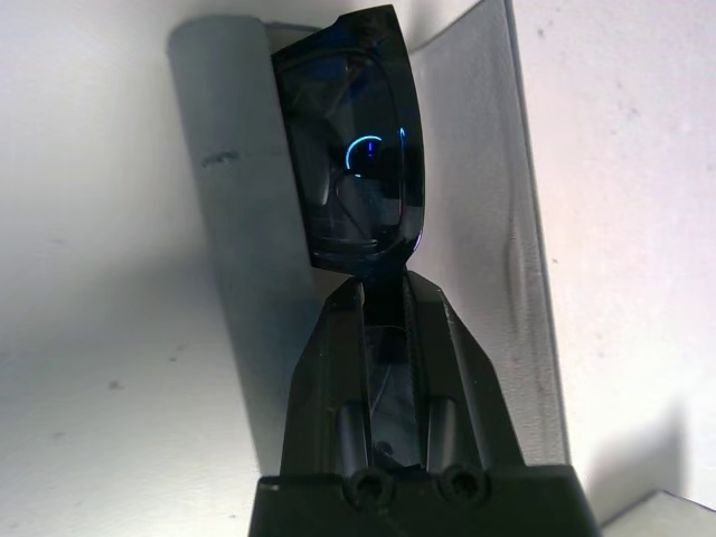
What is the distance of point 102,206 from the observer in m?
0.11

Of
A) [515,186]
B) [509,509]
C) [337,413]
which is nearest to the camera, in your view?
[509,509]

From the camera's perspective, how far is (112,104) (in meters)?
0.11

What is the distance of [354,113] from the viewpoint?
0.12 metres

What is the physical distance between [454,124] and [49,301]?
0.447 feet

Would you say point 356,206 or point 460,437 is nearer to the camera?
point 460,437

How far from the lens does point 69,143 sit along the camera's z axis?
109mm

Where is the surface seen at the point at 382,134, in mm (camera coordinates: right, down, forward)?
(8, -35, 117)

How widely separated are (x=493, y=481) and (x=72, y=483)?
0.11 m

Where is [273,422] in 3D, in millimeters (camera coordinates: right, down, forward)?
(-25, 49, 138)

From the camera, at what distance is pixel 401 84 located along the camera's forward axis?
11.6 centimetres

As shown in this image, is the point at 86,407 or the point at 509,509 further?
the point at 86,407

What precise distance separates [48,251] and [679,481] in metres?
0.33

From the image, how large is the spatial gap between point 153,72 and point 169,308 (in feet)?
0.21

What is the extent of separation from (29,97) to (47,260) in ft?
0.13

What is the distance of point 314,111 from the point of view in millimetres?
119

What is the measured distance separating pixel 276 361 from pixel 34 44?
104 mm

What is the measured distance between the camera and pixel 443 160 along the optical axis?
0.16 metres

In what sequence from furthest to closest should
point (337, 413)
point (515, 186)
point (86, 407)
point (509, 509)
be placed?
point (515, 186), point (86, 407), point (337, 413), point (509, 509)

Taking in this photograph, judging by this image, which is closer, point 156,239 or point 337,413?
point 337,413

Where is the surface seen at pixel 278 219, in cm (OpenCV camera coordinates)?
(-2.3, -1.5, 13.5)

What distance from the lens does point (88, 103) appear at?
0.11m

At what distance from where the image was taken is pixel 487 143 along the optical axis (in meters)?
0.16
